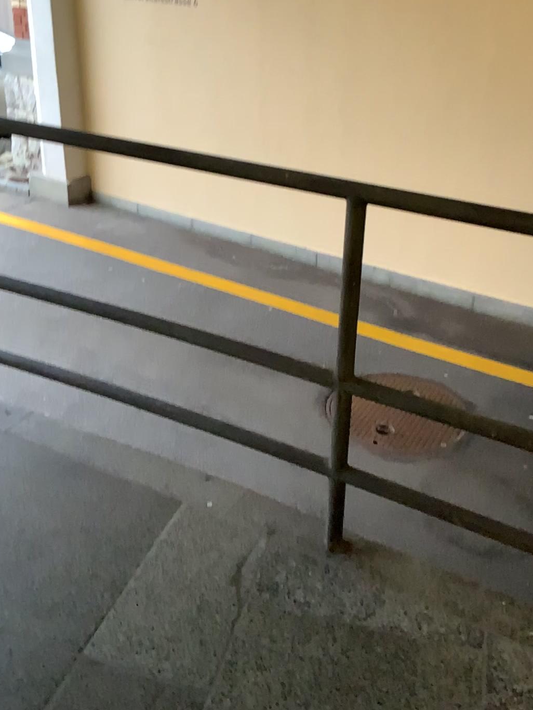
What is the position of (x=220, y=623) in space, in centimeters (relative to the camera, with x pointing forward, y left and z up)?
(186, 10, -59)

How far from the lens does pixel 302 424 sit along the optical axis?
13.9ft

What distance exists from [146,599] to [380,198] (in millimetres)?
1046

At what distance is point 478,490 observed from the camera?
12.2 feet

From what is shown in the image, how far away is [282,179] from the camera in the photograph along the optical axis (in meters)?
1.78

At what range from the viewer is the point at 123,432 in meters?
3.82

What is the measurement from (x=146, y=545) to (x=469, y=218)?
1.13 metres

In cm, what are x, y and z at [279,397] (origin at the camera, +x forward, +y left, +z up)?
(447, -7, -23)

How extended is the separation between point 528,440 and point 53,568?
1.14 meters

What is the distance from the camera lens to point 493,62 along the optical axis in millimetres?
4814

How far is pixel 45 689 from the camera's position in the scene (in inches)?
67.2

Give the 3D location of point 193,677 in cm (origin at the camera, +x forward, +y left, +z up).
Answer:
(173, 15, -66)

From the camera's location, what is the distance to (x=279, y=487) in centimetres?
349

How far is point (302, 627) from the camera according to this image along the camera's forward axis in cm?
185

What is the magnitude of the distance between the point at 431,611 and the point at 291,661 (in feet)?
1.15

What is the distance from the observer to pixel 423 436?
13.7 feet

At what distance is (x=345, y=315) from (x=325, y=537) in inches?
26.1
